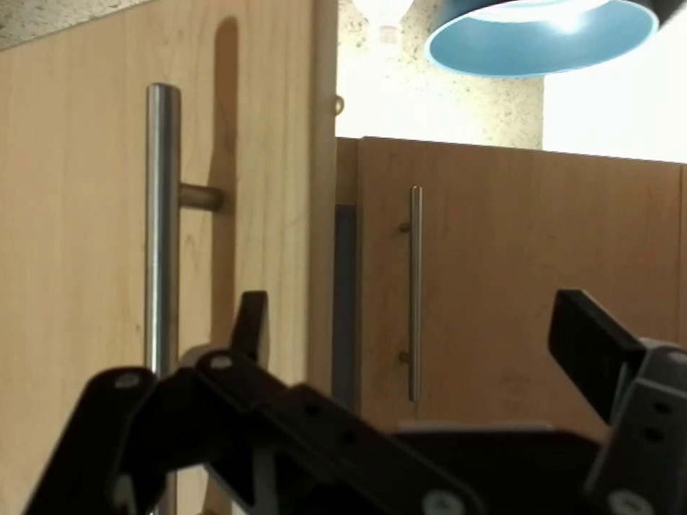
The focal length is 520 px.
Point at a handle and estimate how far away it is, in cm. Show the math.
Pixel: (412, 227)
Opposite edges: (410, 400), (411, 187)
Apparent span = sqrt((411 - 410)^2 + (400 - 187)^2) = 213 px
Real span: about 20.2 cm
Distance = focal length * real span / apparent span = 520 * 20.2 / 213 = 49.3 cm
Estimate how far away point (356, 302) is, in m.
0.522
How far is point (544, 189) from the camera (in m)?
0.570
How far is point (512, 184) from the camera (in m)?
0.559
